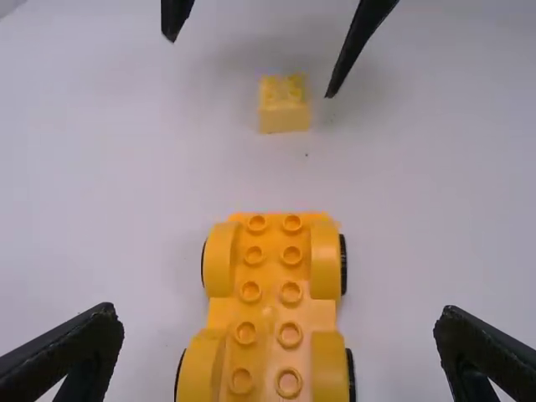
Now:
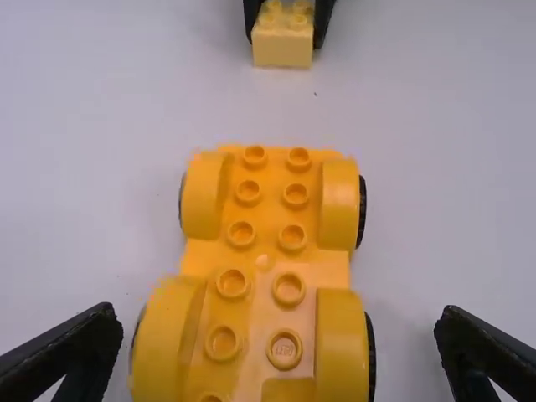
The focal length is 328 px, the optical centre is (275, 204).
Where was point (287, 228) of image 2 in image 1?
[286, 284]
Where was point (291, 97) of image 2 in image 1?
[286, 161]
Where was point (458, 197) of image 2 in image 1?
[430, 240]
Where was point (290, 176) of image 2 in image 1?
[286, 240]
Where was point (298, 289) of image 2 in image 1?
[297, 334]
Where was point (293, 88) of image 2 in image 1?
[287, 152]
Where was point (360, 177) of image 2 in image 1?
[341, 236]
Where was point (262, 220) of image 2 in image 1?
[266, 278]
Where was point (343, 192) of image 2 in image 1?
[327, 253]
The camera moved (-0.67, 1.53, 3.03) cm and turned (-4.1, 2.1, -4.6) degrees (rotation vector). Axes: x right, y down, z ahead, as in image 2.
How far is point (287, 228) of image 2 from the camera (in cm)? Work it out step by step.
Match in image 1: (286, 284)
Lens distortion: small
With the camera's turn undone = (286, 284) rotated by (4.1, -2.1, 4.6) degrees = (268, 260)
Parallax in y = 260 - 228 = 32 px
Pixels from centre = 260 - 204 = 56 px
Depth = (focal length * move down - pixels from centre * move ahead) / parallax = (328 * 1.53 - 56 * 3.03) / 32 = (501.84 - 169.68) / 32 = 332.16 / 32 = 10.4 cm
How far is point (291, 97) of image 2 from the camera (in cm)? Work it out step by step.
Match in image 1: (286, 161)
Lens distortion: small
With the camera's turn undone = (286, 161) rotated by (4.1, -2.1, 4.6) degrees = (278, 137)
Parallax in y = 137 - 97 = 40 px
Pixels from centre = 137 - 204 = -67 px
Depth = (focal length * move down - pixels from centre * move ahead) / parallax = (328 * 1.53 - (-67) * 3.03) / 40 = (501.84 - (-203.01)) / 40 = 704.85 / 40 = 17.6 cm
